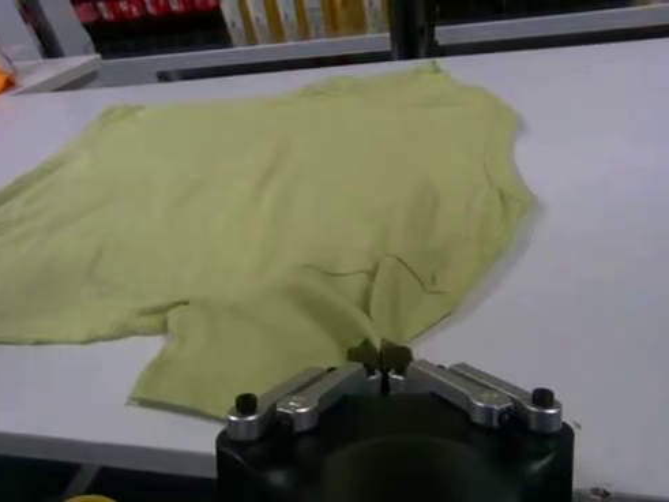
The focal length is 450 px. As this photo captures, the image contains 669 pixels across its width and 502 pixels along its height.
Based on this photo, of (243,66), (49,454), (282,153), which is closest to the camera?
(49,454)

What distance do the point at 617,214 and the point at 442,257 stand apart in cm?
13.1

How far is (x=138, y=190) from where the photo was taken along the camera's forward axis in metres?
0.447

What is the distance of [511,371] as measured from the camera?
0.725 feet

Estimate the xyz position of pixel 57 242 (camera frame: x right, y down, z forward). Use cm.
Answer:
(-23.0, -0.7, 39.4)

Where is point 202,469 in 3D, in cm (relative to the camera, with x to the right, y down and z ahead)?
(-6.4, 10.6, 22.2)

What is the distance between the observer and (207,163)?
1.551 feet

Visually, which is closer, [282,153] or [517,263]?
[517,263]

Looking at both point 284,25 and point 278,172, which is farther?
point 284,25

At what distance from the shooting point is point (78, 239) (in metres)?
0.391

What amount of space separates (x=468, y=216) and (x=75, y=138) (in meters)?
0.521

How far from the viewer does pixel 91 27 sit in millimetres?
1279

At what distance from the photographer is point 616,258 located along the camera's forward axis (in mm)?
268

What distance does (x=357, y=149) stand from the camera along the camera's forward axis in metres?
0.436

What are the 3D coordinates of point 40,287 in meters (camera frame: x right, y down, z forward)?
(-0.216, 0.027, 0.348)

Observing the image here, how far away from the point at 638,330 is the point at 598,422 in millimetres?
63

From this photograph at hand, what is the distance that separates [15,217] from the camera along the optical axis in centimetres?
43.8

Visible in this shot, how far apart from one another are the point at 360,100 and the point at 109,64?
106.2 centimetres

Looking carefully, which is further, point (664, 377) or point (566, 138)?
point (566, 138)

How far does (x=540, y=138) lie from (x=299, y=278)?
10.77 inches

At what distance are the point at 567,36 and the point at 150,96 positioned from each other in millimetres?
980

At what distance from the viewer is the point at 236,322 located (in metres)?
0.274

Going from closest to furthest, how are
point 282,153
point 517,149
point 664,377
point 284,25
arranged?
point 664,377 → point 517,149 → point 282,153 → point 284,25
